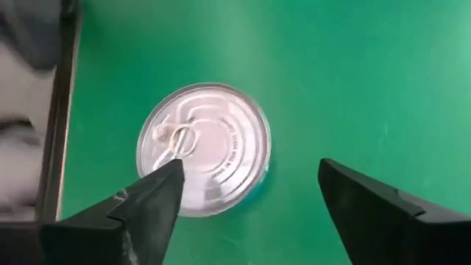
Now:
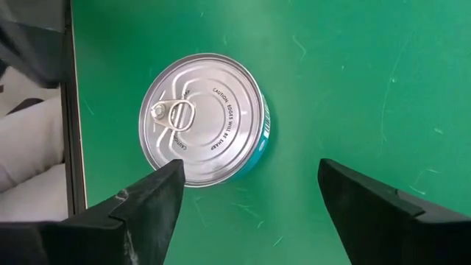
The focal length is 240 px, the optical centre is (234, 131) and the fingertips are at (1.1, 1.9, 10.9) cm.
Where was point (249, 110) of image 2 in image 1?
[253, 143]
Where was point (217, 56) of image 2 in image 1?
[225, 86]
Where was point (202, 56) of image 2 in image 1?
[210, 85]
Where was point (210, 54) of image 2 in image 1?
[219, 84]
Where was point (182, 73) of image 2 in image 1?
[189, 99]
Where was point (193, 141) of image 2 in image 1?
[193, 167]
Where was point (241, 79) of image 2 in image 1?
[248, 111]
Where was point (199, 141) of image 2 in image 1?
[199, 168]
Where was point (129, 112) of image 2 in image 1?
[126, 135]
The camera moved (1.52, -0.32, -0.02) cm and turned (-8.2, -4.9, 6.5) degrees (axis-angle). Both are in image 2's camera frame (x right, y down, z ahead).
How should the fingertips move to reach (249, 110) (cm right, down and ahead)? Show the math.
In image 1: (253, 143)
Lens distortion: small
With the camera's turn undone = (253, 143) rotated by (8.2, 4.9, -6.5) degrees = (273, 105)
Parallax in x = 273 − 249 = 24 px
Pixels from centre = 273 − 234 = 39 px
Depth = (focal length × move right − pixels from centre × move ahead) / parallax = (240 × 1.52 − 39 × (-0.02)) / 24 = (364.8 − (-0.78)) / 24 = 365.58 / 24 = 15.2 cm
Right of the camera = (x − centre x) × depth / focal length = (249 − 234) × 15.2 / 240 = 0.9 cm
Down from the camera = (y − centre y) × depth / focal length = (110 − 131) × 15.2 / 240 = -1.3 cm
From the fingertips = (right, down, depth) − fingertips = (0.9, -1.3, 15.2) − (1.1, 1.9, 10.9) = (-0.2, -3.2, 4.3) cm
If I closed now, would that point be between the fingertips? no
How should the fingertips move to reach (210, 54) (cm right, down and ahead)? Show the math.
In image 1: (219, 84)
Lens distortion: small
With the camera's turn undone = (219, 84) rotated by (8.2, 4.9, -6.5) degrees = (232, 48)
Parallax in x = 232 − 210 = 22 px
Pixels from centre = 232 − 234 = -2 px
Depth = (focal length × move right − pixels from centre × move ahead) / parallax = (240 × 1.52 − (-2) × (-0.02)) / 22 = (364.8 − 0.04) / 22 = 364.76 / 22 = 16.6 cm
Right of the camera = (x − centre x) × depth / focal length = (210 − 234) × 16.6 / 240 = -1.7 cm
Down from the camera = (y − centre y) × depth / focal length = (54 − 131) × 16.6 / 240 = -5.3 cm
From the fingertips = (right, down, depth) − fingertips = (-1.7, -5.3, 16.6) − (1.1, 1.9, 10.9) = (-2.8, -7.2, 5.7) cm
If I closed now, would that point be between the fingertips? no
